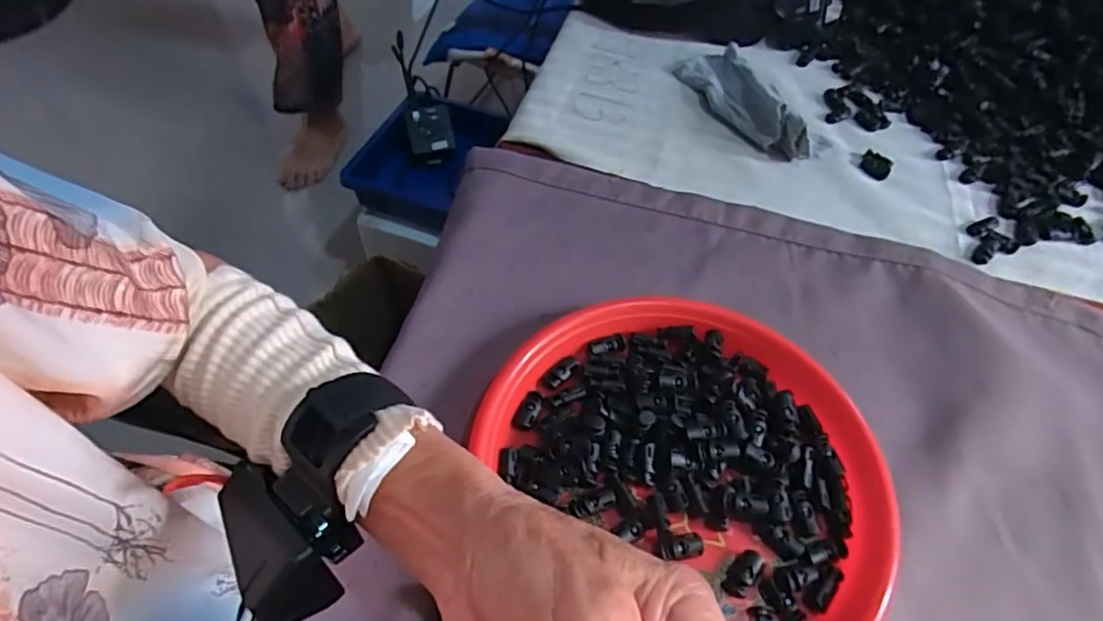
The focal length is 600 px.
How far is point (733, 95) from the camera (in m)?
0.599
